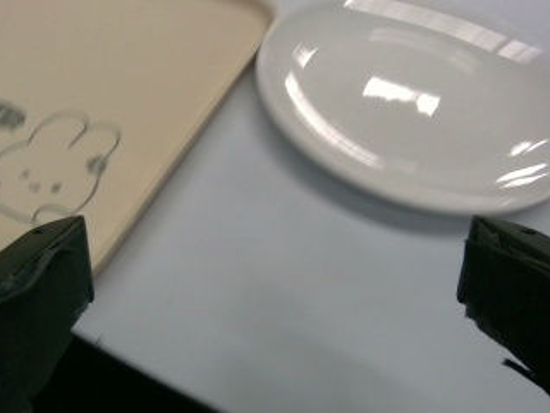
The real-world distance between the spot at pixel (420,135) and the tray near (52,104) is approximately 0.23 m.
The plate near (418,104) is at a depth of 0.27 m.
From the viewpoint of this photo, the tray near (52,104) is 0.22 m away.
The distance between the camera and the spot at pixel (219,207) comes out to 0.20 m.
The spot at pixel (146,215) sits 0.19 m from the camera.
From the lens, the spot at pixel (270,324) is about 0.17 m away.
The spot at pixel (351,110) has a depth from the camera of 0.25 m.
